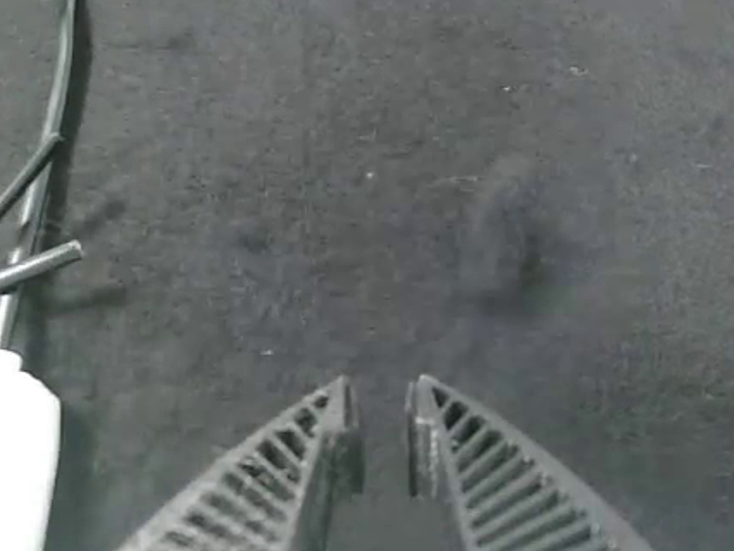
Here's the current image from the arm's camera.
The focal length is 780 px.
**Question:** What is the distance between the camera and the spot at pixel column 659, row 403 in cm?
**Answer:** 18.3 centimeters

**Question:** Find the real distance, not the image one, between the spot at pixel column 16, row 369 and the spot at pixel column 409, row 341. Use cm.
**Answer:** 9.8 centimeters

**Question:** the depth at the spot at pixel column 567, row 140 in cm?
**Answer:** 21.5 centimeters

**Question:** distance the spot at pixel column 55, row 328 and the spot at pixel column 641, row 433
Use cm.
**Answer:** 15.2 centimeters

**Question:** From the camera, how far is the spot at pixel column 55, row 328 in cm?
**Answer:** 21.3 centimeters

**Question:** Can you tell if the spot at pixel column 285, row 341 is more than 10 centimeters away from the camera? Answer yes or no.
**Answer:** Yes

